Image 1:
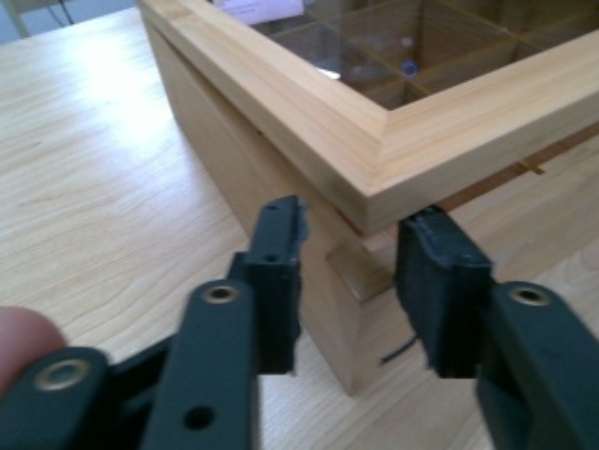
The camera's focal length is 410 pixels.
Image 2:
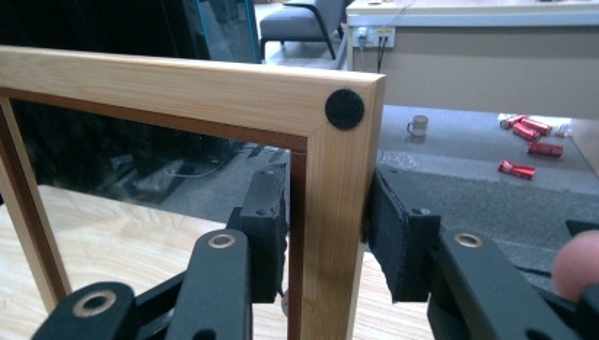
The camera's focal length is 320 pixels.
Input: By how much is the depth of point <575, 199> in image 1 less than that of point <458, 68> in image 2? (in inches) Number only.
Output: 44.1
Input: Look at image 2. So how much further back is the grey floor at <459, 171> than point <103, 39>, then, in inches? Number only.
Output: 10.5
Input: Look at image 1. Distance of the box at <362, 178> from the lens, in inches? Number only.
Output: 3.4
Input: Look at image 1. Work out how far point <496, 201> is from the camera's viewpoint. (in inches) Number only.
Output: 4.4
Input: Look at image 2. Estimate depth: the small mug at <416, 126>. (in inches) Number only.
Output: 71.7
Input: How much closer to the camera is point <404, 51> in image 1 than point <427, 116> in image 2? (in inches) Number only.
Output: 66.3
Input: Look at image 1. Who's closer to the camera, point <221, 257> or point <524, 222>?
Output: point <524, 222>
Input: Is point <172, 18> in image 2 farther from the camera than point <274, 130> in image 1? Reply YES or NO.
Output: YES
